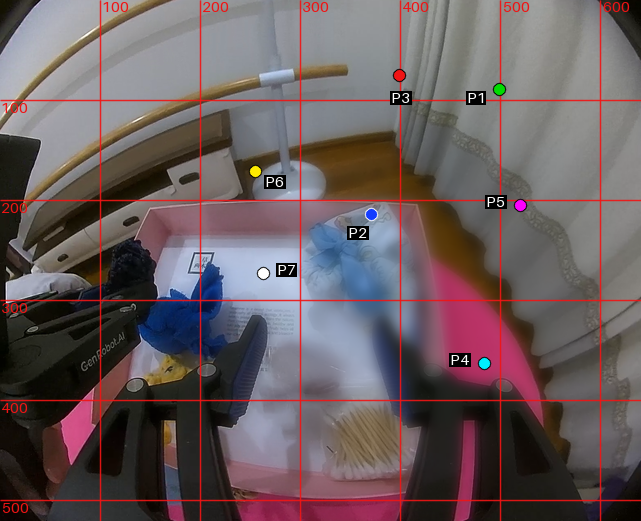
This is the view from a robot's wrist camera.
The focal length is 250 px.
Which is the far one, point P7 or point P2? point P7
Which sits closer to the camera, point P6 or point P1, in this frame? point P1
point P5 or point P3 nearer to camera point P5
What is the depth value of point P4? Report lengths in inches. approximately 7.6 inches
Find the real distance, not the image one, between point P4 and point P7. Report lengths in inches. approximately 9.4 inches
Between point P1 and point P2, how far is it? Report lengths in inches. approximately 39.3 inches
